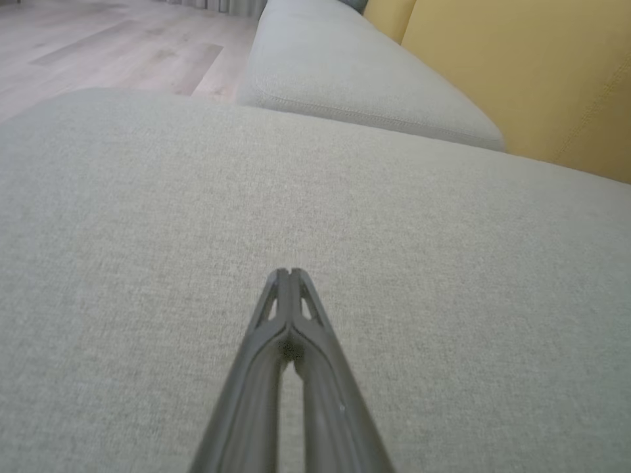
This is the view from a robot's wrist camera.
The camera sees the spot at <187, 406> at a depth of 13.8 cm.
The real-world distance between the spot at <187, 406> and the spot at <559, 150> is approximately 78.2 cm.
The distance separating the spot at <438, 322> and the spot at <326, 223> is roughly 10.1 cm.
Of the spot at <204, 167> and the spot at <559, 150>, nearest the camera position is the spot at <204, 167>.
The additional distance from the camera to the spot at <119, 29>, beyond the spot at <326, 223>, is 173.3 cm.
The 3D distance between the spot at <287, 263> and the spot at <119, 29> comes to 256.0 cm.
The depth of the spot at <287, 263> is 20.7 cm.
